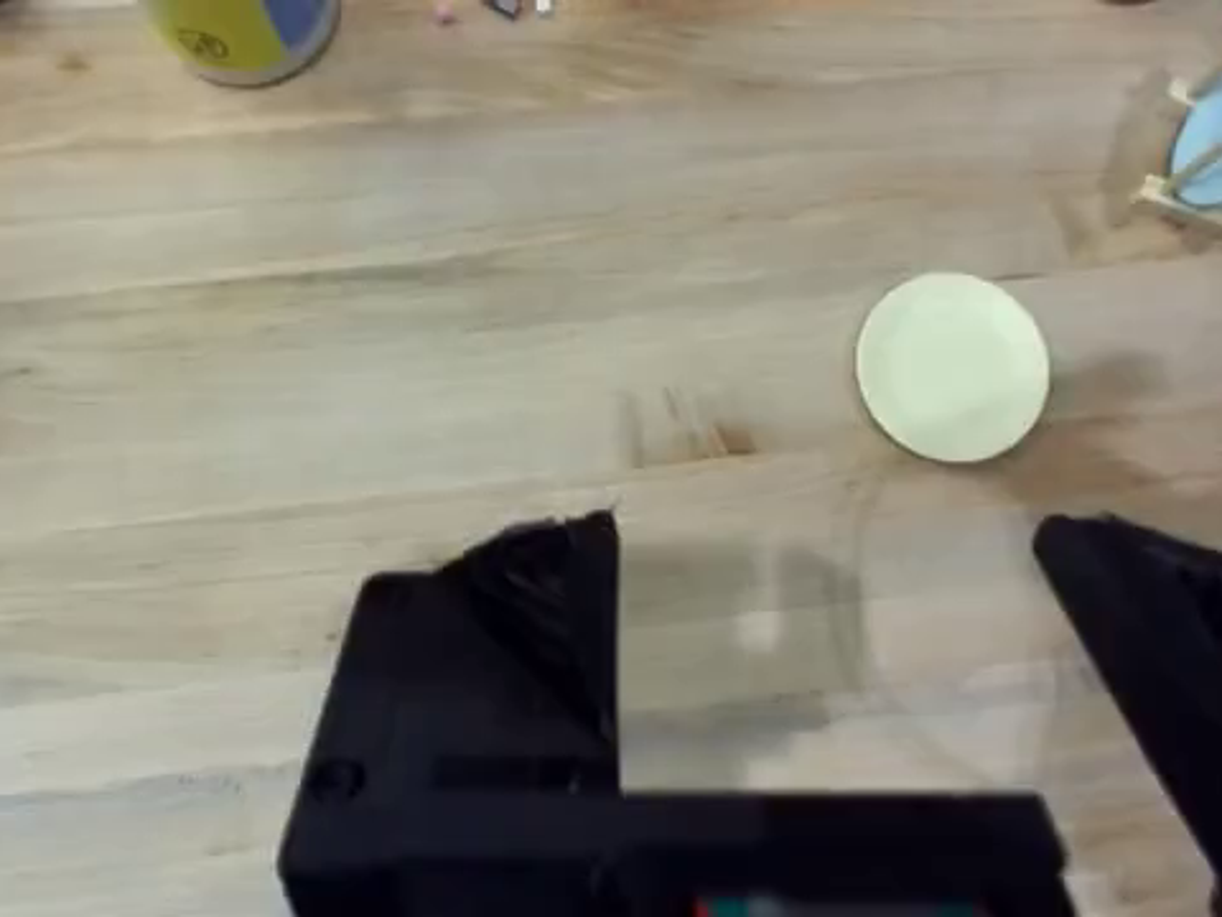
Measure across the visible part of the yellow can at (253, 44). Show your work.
Physical size ~ 8.9 cm
Opposite edges: (169, 44), (329, 44)
Apparent size = 329 - 169 = 160 px
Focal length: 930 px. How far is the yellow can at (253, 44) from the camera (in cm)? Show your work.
Distance from the camera = focal length * physical size / apparent size = 930 * 8.9 / 160 = 51.7 cm
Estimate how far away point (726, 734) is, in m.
0.52
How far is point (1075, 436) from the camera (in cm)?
55.3
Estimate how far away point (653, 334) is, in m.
0.55
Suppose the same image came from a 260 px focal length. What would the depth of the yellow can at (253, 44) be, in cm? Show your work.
Distance from the camera = focal length * physical size / apparent size = 260 * 8.9 / 160 = 14.5 cm
